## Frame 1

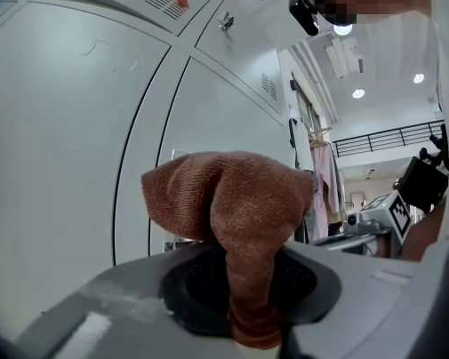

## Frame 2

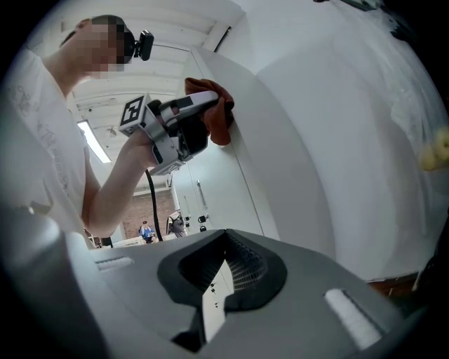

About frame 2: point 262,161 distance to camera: 17.0 cm
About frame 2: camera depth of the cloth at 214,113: 16.4 cm
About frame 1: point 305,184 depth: 7.6 cm
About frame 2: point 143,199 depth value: 382.4 cm
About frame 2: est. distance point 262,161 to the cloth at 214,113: 11.6 cm
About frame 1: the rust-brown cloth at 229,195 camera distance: 7.1 cm
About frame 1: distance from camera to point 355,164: 370.0 cm
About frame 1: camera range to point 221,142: 18.1 cm
